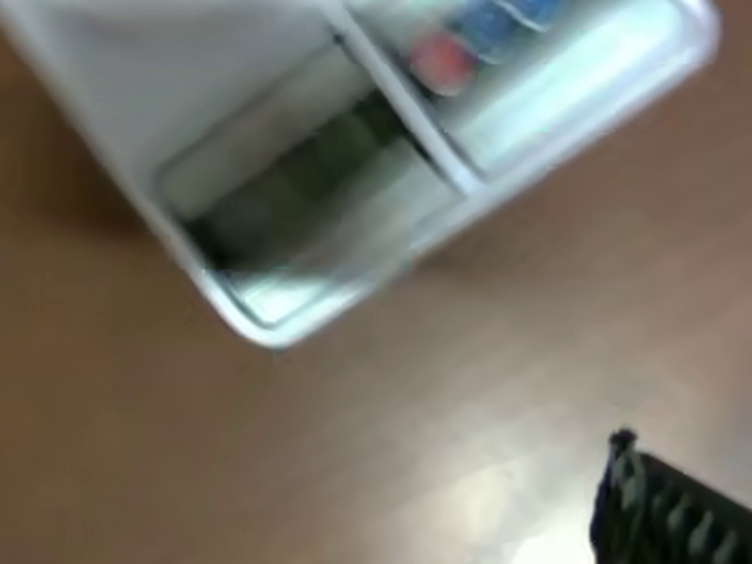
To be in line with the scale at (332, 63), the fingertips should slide 15 millimeters right.
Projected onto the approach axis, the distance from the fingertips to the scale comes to 119 millimeters.
